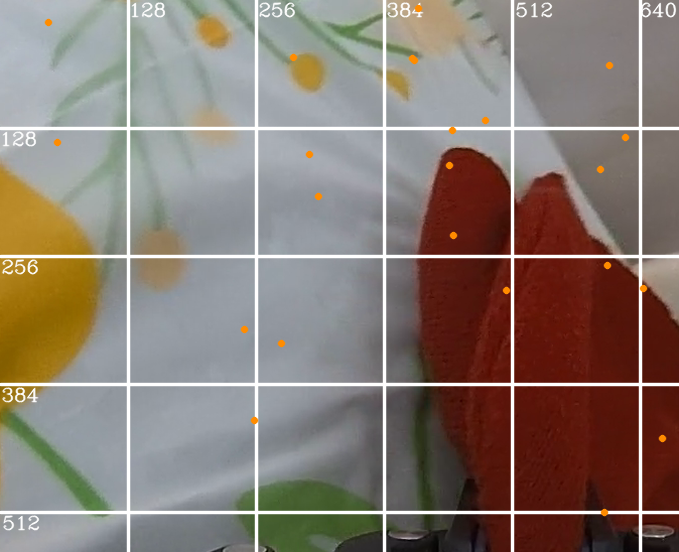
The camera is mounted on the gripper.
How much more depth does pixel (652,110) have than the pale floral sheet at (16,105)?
Around 18.5 centimeters deeper.
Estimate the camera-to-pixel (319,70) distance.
That's 23.1 centimeters.
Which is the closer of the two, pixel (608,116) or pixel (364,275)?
Pixel (364,275) is closest.
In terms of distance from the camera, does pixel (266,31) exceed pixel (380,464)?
yes
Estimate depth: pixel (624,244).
Close to 38.8 centimeters.
